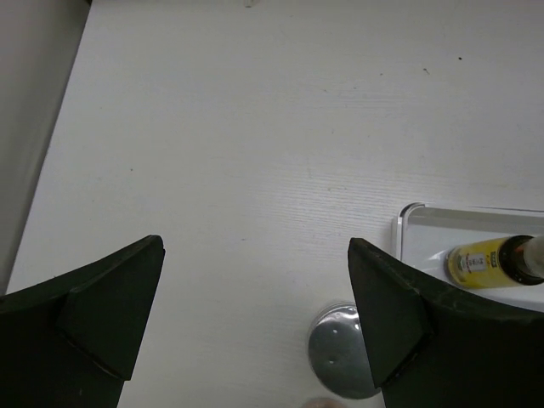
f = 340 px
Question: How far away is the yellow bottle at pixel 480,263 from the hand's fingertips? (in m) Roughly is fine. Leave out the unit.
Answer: 0.22

